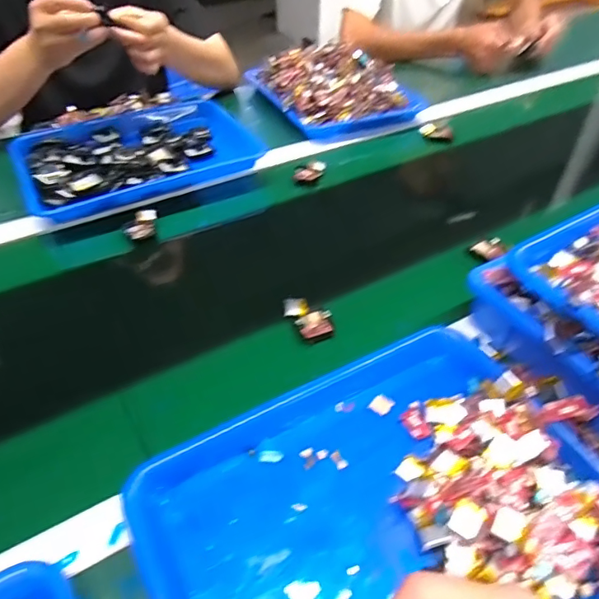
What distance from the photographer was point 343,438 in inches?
15.88

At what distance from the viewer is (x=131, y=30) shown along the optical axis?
676mm

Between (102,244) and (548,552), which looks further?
(102,244)

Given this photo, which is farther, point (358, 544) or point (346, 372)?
point (346, 372)

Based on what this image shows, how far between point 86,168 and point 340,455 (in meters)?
0.512

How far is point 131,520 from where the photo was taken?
0.327 m

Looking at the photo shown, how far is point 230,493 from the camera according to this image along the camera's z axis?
0.363 meters

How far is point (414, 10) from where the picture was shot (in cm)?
114.9

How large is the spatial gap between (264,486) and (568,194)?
1245 millimetres

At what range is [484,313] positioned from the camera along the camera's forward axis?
47.7cm

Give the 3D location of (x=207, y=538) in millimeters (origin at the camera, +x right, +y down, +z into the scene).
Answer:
(-65, 169, 334)

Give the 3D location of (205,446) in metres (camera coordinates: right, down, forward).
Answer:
(-0.076, 0.119, 0.385)

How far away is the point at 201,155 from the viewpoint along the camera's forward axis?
0.717 metres

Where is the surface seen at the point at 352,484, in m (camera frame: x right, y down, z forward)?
(0.041, 0.145, 0.375)

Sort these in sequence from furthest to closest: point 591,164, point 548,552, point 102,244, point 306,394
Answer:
point 591,164, point 102,244, point 306,394, point 548,552

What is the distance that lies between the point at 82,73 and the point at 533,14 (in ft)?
3.482

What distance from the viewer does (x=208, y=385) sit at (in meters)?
0.507

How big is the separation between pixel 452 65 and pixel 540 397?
34.01 inches

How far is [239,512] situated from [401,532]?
0.395ft

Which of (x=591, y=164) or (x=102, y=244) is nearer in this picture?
(x=102, y=244)

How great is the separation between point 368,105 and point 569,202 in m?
0.781

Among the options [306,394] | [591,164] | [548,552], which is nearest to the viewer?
[548,552]

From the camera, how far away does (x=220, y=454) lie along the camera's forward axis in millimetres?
384
